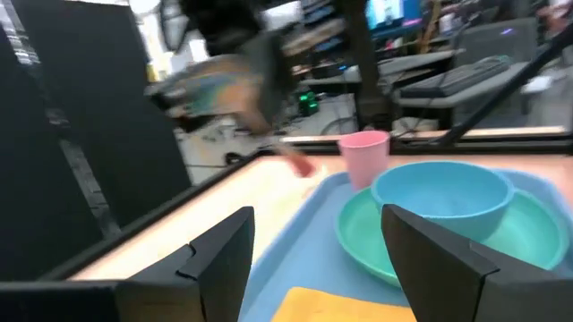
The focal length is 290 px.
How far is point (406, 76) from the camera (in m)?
1.172
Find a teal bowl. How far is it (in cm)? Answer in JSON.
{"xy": [458, 193], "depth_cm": 38.7}
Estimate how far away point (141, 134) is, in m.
2.384
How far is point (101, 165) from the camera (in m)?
2.119
